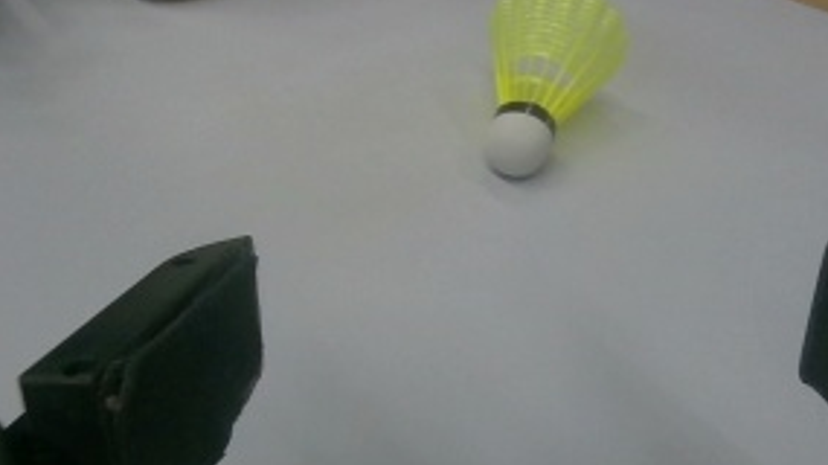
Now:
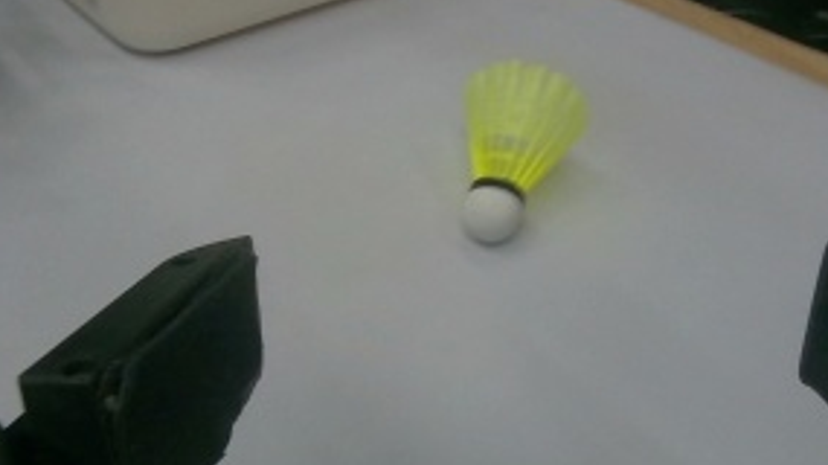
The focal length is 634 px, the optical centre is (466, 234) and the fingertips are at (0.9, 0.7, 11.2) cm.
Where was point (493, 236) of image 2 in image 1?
[519, 170]
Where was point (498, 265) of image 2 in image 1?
[522, 203]
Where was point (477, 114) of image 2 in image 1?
[504, 37]
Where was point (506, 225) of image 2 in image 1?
[534, 156]
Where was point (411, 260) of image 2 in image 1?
[426, 194]
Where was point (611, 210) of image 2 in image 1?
[651, 148]
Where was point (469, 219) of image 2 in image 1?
[492, 150]
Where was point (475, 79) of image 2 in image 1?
[501, 1]
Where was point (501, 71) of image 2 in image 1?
out of view
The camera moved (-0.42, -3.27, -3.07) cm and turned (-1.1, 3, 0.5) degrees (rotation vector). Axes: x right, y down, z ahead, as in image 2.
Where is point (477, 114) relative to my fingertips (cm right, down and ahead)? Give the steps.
Match in image 1: (504, 37)
Lens distortion: small
With the camera's turn undone = (504, 37) rotated by (1.1, -3, -0.5) degrees = (469, 24)
Shift in y = 24 − 114 = -90 px
Pixels from centre = 24 − 234 = -210 px
Depth = (focal length × move down − pixels from centre × move ahead) / shift = (634 × (-3.27) − (-210) × (-3.07)) / (-90) = (-2073.18 − 644.7) / (-90) = -2717.88 / (-90) = 30.2 cm
Right of the camera = (x − centre x) × depth / focal length = (477 − 466) × 30.2 / 634 = 0.5 cm
Down from the camera = (y − centre y) × depth / focal length = (114 − 234) × 30.2 / 634 = -5.7 cm
Offset = (right, down, depth) − fingertips = (0.5, -5.7, 30.2) − (0.9, 0.7, 11.2) = (-0.4, -6.4, 19.0) cm
Between the fingers? no
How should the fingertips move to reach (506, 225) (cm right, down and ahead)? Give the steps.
Match in image 1: (534, 156)
Lens distortion: small
With the camera's turn undone = (534, 156) rotated by (1.1, -3, -0.5) degrees = (500, 144)
Shift in y = 144 − 225 = -81 px
Pixels from centre = 144 − 234 = -90 px
Depth = (focal length × move down − pixels from centre × move ahead) / shift = (634 × (-3.27) − (-90) × (-3.07)) / (-81) = (-2073.18 − 276.3) / (-81) = -2349.48 / (-81) = 29.0 cm
Right of the camera = (x − centre x) × depth / focal length = (506 − 466) × 29.0 / 634 = 1.8 cm
Down from the camera = (y − centre y) × depth / focal length = (225 − 234) × 29.0 / 634 = -0.4 cm
Offset = (right, down, depth) − fingertips = (1.8, -0.4, 29.0) − (0.9, 0.7, 11.2) = (0.9, -1.1, 17.8) cm
Between the fingers? no
